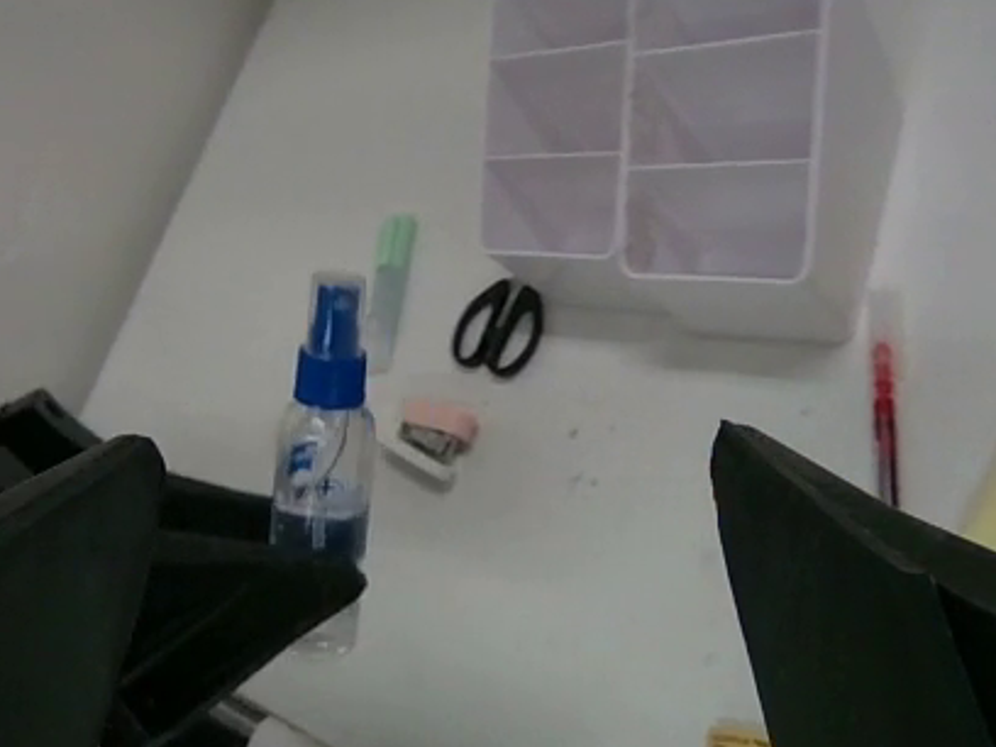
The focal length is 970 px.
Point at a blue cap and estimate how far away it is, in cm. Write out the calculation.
Pixel: (330, 367)
Edge pixels: (329, 274), (329, 408)
Span in pixels = 408 - 274 = 134 px
Physical span ≈ 4.1 cm
Depth = focal length * physical span / span in pixels = 970 * 4.1 / 134 = 29.7 cm
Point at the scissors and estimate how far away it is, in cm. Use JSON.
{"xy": [508, 306], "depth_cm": 60.4}
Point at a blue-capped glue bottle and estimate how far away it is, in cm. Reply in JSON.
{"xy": [325, 460], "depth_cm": 29.9}
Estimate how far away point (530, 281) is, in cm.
55.9
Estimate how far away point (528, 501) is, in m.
0.53
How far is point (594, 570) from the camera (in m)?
0.49
